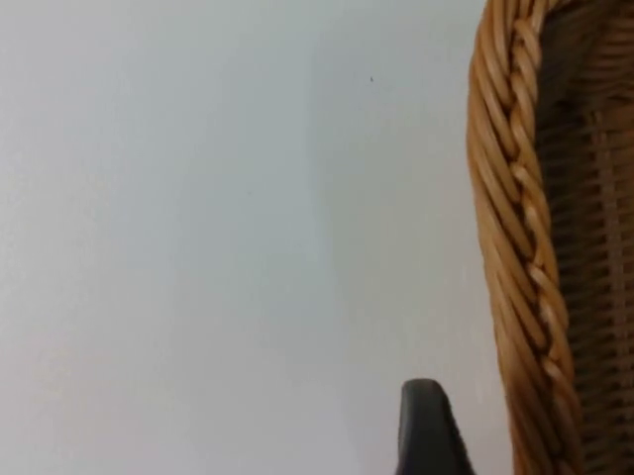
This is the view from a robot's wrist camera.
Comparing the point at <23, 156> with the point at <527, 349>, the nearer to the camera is the point at <527, 349>.
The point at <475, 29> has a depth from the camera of 21.8 cm.
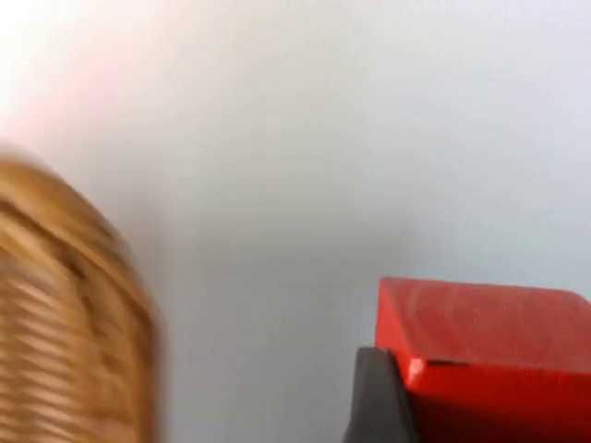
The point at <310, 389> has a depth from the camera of 26.8 cm.
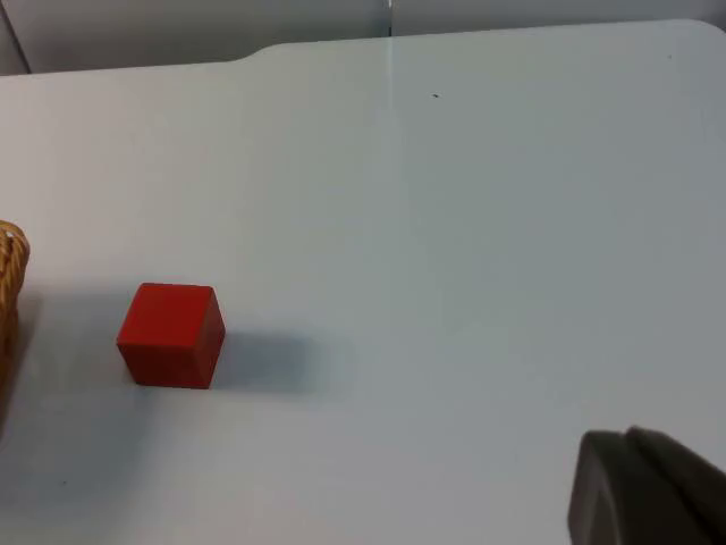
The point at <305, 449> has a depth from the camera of 42.8 cm.
